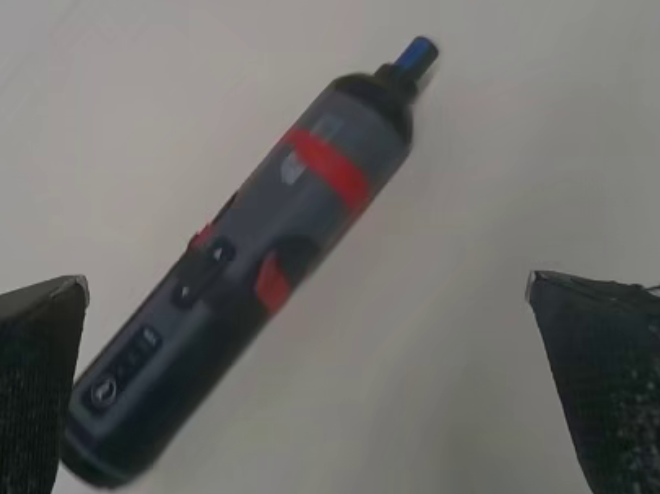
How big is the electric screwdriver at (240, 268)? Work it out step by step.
Actual size ≈ 17.1 cm
Edge pixels: (73, 470), (429, 41)
Size in pixels = sqrt((429 - 73)^2 + (470 - 41)^2) = 557 px
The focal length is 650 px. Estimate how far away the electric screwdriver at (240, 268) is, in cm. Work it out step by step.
Distance = focal length * actual size / size in pixels = 650 * 17.1 / 557 = 20.0 cm
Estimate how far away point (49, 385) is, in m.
0.085
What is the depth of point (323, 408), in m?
0.183
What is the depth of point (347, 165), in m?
0.187
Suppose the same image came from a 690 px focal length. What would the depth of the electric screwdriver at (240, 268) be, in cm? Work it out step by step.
Distance = focal length * actual size / size in pixels = 690 * 17.1 / 557 = 21.2 cm
